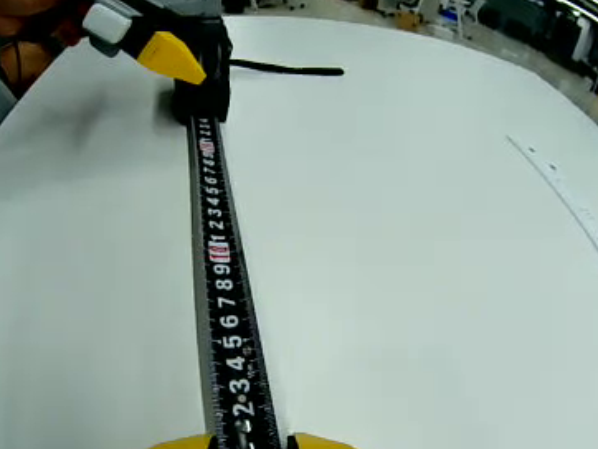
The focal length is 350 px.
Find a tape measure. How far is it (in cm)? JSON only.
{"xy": [228, 337], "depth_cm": 14.9}
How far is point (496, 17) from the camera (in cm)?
325.9
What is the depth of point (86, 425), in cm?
13.0
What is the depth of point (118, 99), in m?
0.31
